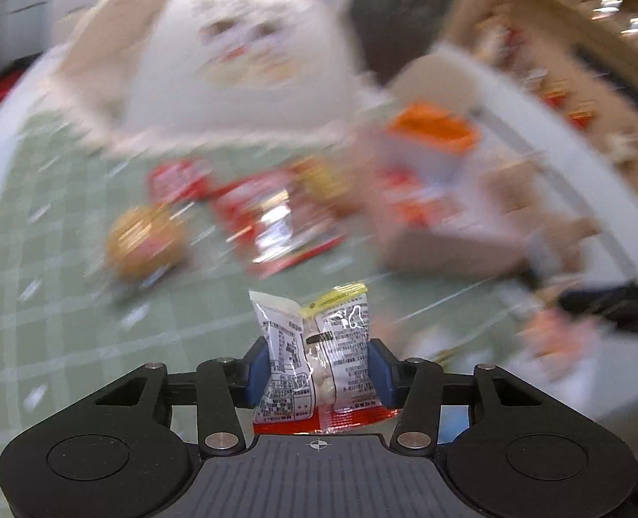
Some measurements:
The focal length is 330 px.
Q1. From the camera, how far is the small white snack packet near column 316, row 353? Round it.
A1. It's about 14 centimeters away.

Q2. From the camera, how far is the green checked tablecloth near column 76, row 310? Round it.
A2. It's about 21 centimeters away.

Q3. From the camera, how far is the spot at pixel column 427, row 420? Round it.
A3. It's about 7 centimeters away.

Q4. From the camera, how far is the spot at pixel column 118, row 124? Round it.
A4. It's about 35 centimeters away.

